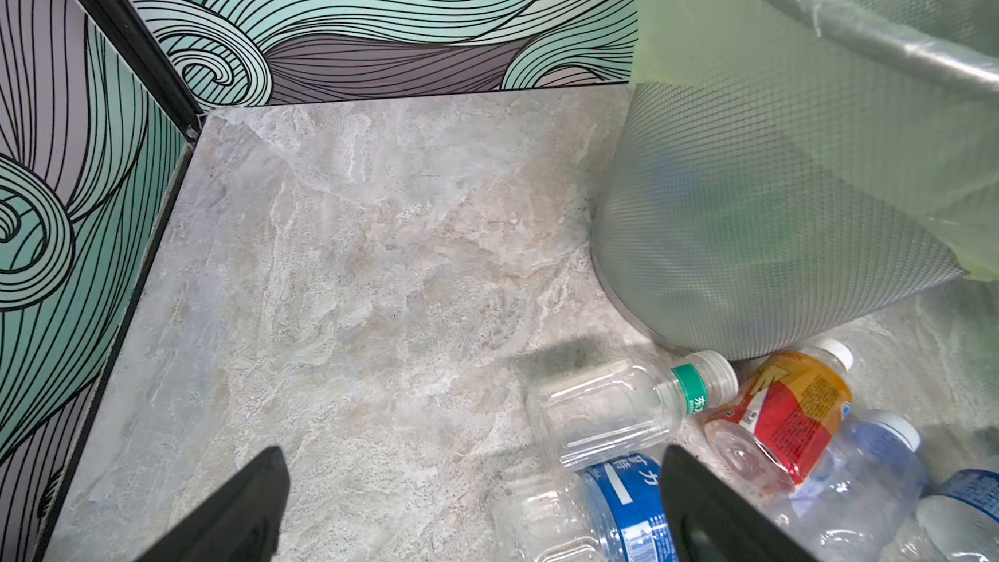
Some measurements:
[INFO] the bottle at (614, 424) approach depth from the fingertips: 0.15 m
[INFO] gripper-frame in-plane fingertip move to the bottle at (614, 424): 0.11 m to the right; 0.17 m down
